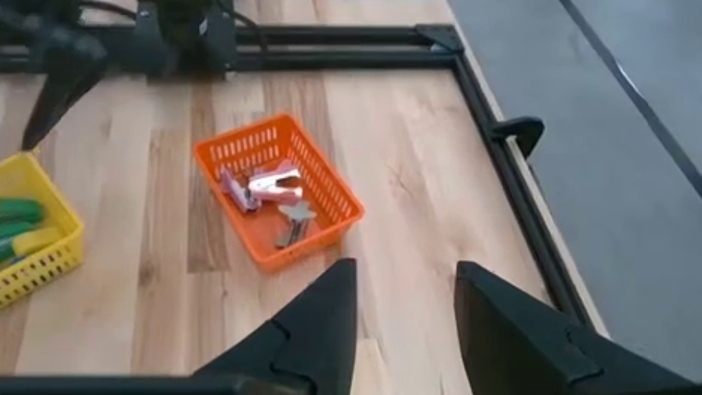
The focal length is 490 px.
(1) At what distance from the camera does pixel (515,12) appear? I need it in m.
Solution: 2.441 m
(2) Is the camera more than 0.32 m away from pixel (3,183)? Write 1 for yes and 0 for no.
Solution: 1
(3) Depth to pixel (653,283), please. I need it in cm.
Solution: 155.6 cm
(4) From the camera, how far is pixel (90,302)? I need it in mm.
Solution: 436 mm
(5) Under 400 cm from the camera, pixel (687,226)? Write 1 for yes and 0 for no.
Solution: 1
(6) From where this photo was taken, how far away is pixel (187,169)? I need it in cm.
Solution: 53.7 cm
